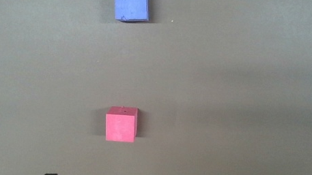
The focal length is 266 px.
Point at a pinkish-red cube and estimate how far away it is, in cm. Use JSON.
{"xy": [121, 124], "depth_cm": 55.2}
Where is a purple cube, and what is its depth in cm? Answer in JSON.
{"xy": [131, 4], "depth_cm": 50.5}
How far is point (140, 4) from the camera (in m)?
0.50
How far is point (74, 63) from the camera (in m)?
0.59
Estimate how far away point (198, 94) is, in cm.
59.1
